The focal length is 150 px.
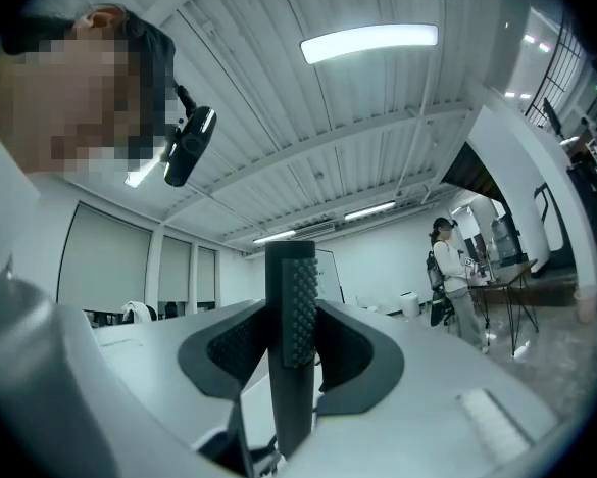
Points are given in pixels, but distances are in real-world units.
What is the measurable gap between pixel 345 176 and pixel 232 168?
1.862 m

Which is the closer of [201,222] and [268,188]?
[268,188]

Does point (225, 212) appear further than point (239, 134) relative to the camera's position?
Yes

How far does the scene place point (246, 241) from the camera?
175.33 inches

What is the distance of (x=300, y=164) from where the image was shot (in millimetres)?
2138

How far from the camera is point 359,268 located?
4100 millimetres

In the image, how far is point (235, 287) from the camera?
13.919 feet

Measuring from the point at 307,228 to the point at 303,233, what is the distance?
19.6 cm

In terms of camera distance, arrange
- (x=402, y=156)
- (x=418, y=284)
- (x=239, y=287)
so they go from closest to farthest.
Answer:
(x=402, y=156) < (x=418, y=284) < (x=239, y=287)

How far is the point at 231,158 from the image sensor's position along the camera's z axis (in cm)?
179.2

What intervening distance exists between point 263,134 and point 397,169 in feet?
8.138

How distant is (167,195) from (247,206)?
148.6 centimetres

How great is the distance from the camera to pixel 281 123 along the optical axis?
146.1 centimetres

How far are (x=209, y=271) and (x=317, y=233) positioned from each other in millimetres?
3070

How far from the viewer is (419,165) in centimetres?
246.5

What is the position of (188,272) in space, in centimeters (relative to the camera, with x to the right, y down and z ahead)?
(-254.8, 81.1, 313.2)

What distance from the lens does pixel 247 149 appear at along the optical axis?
5.642 ft

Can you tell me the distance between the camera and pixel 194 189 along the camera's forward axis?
73.78 inches

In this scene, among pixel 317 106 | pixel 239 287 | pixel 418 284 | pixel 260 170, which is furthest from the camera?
pixel 239 287

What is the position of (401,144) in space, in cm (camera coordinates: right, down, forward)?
(162.8, -144.4, 191.2)

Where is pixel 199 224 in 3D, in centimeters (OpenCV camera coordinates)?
(-229.1, -31.4, 320.8)

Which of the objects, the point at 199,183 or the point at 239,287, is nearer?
the point at 199,183

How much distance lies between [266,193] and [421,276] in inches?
169.30
